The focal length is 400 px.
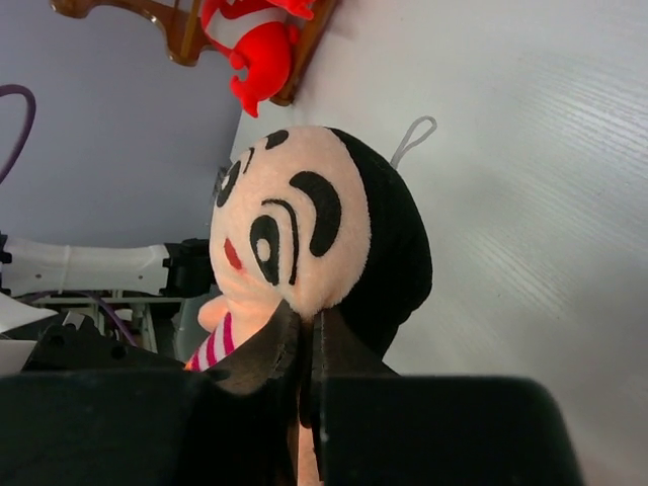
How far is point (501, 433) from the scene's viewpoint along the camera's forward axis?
3.0cm

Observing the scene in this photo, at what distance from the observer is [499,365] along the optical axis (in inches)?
11.43

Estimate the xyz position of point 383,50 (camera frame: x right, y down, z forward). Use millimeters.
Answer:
(60, -208, 422)

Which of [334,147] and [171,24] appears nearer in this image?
[334,147]

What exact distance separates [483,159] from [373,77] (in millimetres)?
184

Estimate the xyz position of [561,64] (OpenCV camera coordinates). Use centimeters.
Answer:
(15.6, -12.0, 26.2)

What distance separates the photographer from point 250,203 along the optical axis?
0.455 ft

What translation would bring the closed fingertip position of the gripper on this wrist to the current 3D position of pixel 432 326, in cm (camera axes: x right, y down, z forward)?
(9.8, 5.1, 19.8)

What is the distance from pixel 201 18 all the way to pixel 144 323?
7.488 feet

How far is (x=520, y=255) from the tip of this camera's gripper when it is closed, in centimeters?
19.4

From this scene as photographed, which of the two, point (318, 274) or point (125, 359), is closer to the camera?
point (318, 274)

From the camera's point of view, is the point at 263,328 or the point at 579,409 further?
the point at 579,409

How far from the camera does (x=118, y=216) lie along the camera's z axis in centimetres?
84.2

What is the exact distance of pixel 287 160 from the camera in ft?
0.458

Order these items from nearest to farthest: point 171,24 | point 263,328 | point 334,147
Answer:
point 263,328 < point 334,147 < point 171,24

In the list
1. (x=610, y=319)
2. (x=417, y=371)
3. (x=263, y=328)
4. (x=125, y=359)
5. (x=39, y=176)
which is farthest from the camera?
(x=39, y=176)

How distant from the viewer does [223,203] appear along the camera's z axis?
15.2cm

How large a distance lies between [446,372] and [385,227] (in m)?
0.237

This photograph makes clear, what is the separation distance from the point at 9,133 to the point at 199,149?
0.316 metres

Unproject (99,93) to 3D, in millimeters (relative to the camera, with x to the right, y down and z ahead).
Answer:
(-394, -265, 690)

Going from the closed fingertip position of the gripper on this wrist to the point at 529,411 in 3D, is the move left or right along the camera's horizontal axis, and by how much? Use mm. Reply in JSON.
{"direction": "right", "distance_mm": 21}

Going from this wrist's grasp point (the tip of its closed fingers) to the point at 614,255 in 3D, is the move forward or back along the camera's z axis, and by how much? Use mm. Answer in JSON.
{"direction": "forward", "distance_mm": 82}

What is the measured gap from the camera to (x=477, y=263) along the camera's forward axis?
0.311 m

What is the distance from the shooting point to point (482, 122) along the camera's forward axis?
313mm

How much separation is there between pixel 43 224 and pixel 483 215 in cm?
83.3

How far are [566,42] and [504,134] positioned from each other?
0.220 ft

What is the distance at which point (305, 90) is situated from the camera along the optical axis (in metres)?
0.565
